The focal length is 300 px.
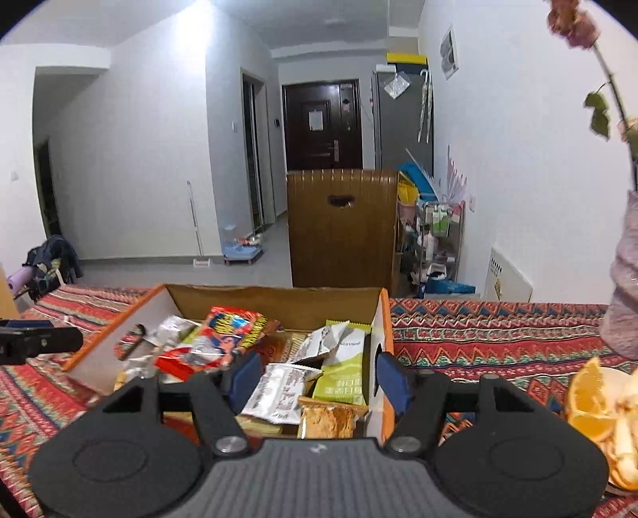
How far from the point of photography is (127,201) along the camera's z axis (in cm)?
264.2

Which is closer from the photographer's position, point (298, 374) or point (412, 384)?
point (412, 384)

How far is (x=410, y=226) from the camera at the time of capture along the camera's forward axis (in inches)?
88.65

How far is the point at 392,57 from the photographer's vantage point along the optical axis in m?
2.210

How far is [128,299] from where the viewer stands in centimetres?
52.1

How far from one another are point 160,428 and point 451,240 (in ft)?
6.329

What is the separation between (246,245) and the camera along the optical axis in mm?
2875

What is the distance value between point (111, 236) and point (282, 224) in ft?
7.568

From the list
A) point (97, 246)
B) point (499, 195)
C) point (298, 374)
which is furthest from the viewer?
point (97, 246)

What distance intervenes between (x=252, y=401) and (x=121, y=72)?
11.883 ft

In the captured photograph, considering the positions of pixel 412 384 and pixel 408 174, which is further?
pixel 408 174

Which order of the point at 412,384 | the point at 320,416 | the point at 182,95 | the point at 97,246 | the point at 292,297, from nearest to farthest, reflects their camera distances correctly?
the point at 412,384
the point at 320,416
the point at 292,297
the point at 182,95
the point at 97,246

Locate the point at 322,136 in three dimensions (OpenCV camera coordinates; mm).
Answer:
(34, -2323, 4136)

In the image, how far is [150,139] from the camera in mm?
2314

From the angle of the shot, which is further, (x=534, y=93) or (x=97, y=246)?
(x=97, y=246)

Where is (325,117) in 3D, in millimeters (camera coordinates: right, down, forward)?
(83, -2594, 3983)

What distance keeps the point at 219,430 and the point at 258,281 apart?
2.385 m

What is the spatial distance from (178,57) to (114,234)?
2123mm

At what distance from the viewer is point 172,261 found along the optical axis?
2881 millimetres

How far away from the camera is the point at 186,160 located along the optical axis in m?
2.377

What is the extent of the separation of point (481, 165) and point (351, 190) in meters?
0.836

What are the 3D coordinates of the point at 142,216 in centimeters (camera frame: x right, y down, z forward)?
(-190.6, -75.8, 269.5)

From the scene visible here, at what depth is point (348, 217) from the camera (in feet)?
3.287
